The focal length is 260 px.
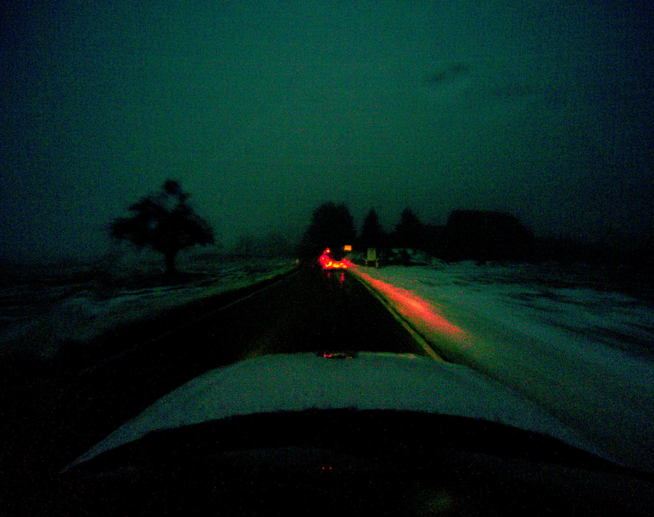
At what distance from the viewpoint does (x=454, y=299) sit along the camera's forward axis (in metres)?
8.31

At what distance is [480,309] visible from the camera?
6715 millimetres

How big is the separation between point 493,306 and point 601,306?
2.86m

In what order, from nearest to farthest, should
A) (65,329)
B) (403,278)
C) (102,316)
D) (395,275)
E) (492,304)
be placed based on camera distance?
(65,329) < (102,316) < (492,304) < (403,278) < (395,275)

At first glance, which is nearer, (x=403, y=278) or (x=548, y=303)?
(x=548, y=303)

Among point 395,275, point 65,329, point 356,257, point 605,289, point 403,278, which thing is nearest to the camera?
point 65,329

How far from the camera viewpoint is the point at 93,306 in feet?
28.5

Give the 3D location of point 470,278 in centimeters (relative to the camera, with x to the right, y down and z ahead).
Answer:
(977, 132, 1701)

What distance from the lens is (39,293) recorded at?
11534 mm

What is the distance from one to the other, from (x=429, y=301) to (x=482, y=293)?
372cm

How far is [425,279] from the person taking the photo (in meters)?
16.7

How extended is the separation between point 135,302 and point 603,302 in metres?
15.1

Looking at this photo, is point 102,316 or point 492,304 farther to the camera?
point 492,304

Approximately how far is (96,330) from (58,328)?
3.98ft

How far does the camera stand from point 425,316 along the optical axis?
19.5ft

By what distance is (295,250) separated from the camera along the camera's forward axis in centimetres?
3586

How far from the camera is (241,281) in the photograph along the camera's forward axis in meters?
14.5

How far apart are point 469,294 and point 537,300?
2.00m

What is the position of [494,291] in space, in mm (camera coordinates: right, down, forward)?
(6498, 1274, 9667)

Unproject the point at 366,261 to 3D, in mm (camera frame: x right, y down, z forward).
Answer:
(4446, 297, 28177)

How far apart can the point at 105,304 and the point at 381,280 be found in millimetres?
11510

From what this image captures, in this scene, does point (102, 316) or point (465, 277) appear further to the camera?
point (465, 277)

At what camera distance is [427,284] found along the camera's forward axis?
13.1 m
